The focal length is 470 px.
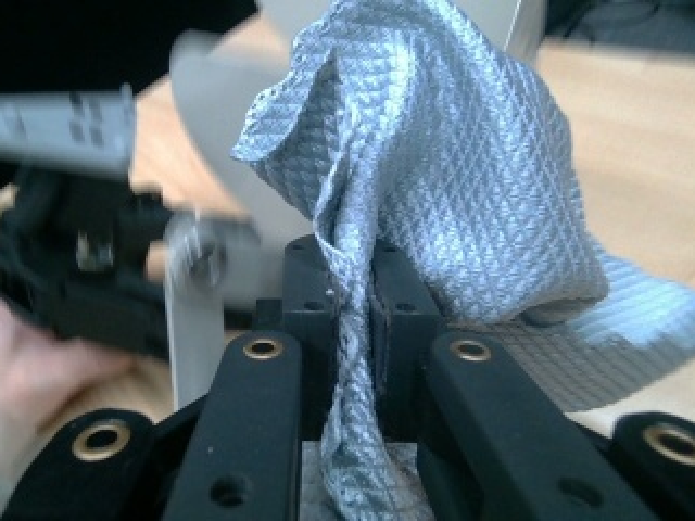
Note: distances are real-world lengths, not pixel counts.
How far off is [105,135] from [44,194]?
32mm

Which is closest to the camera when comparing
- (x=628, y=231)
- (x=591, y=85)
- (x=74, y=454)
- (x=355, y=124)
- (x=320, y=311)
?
(x=74, y=454)

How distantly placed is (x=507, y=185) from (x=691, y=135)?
0.818ft

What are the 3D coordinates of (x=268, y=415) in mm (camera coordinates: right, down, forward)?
(-10, 20, 61)

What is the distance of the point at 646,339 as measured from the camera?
0.126m

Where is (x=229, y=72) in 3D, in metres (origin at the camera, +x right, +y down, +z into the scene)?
(-0.041, -0.065, 0.158)

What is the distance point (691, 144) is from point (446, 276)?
0.253 m

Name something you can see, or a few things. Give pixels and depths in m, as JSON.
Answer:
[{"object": "cloth", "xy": [448, 163], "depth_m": 0.116}]

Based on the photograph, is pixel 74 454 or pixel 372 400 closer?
pixel 74 454

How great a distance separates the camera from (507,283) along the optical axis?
0.108 meters

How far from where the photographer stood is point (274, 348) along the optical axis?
0.247 feet

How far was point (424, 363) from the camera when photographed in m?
0.081

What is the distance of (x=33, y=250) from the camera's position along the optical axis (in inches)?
6.98

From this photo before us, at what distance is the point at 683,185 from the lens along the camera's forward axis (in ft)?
0.883

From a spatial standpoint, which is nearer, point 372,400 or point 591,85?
point 372,400

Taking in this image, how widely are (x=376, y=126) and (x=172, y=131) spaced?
1.221ft

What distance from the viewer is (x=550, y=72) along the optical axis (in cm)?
35.9

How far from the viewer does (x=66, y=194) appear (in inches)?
6.69
